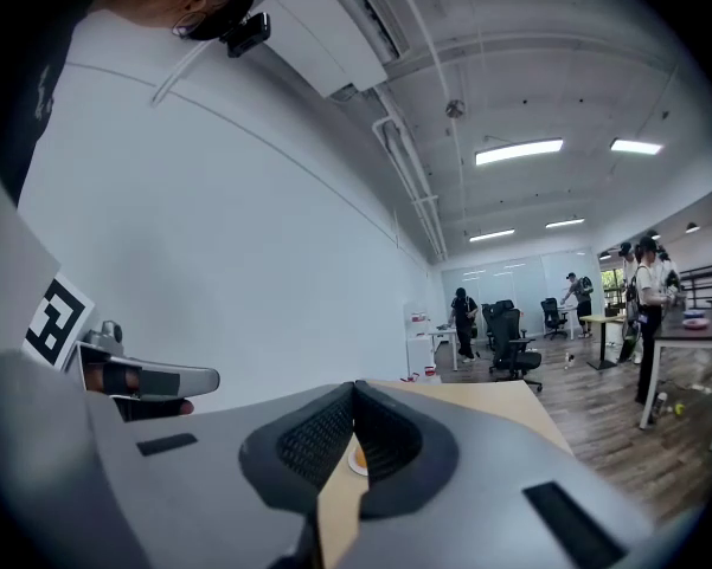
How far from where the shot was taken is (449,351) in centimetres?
380.9

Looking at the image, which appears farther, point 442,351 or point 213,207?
point 442,351

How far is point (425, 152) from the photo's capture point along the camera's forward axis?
2348mm

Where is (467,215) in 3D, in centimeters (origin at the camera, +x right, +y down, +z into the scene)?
(296.8, -186.7, 419.6)

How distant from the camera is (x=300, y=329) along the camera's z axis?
2.587 ft

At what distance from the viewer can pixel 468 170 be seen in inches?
104.48

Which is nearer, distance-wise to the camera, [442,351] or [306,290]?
[306,290]

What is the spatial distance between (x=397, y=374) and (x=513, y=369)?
131.5 centimetres

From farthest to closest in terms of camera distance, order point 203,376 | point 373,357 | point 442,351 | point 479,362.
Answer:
1. point 442,351
2. point 479,362
3. point 373,357
4. point 203,376

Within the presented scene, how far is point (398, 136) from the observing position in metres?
1.37

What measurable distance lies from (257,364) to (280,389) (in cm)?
15.1

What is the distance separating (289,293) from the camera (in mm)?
770

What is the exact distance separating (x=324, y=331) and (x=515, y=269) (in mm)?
5220

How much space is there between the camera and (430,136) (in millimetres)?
1968

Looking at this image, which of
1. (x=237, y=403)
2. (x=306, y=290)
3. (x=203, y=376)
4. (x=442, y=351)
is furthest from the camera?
(x=442, y=351)

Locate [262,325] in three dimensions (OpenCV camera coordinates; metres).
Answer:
(-0.358, 0.156, 0.629)

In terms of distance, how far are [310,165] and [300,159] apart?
93 mm

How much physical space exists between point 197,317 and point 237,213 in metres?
0.41

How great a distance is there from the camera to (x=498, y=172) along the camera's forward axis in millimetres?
2547

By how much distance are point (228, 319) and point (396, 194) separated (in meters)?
3.04

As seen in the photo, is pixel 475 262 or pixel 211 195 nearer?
pixel 211 195

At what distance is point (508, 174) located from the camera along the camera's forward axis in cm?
254.3

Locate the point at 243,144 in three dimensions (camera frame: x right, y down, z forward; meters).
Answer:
(-0.507, -0.639, 0.620)
